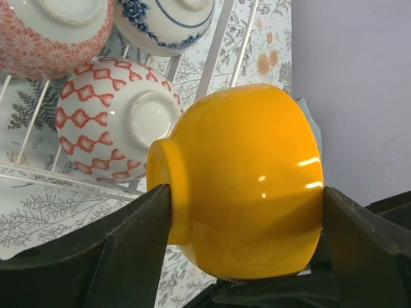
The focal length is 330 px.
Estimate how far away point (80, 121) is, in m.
0.25
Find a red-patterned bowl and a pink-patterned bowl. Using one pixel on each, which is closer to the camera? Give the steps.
Red-patterned bowl: pixel (113, 117), depth: about 25.4 cm
Pink-patterned bowl: pixel (45, 8), depth: about 20.0 cm
Comparison: 20.0 < 25.4
Answer: pink-patterned bowl
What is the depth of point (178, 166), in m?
0.14
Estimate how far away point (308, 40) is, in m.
0.69
